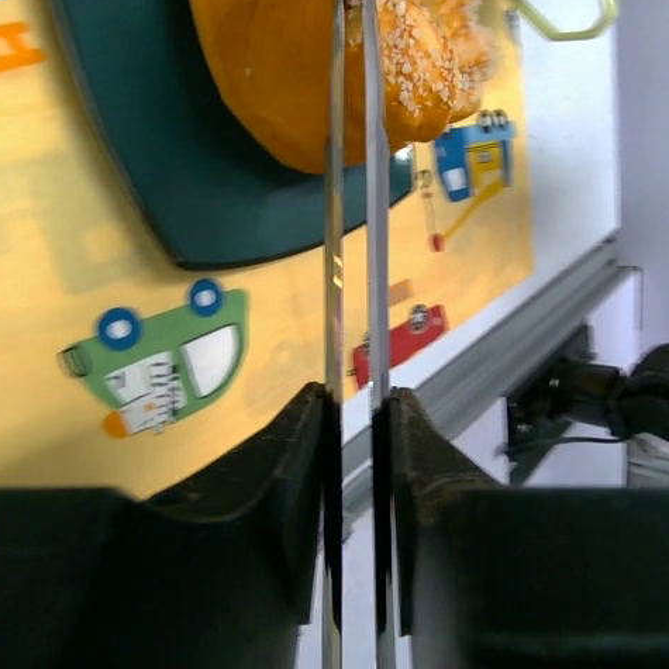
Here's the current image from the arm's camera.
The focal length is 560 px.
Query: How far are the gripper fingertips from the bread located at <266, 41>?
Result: 13.3 centimetres
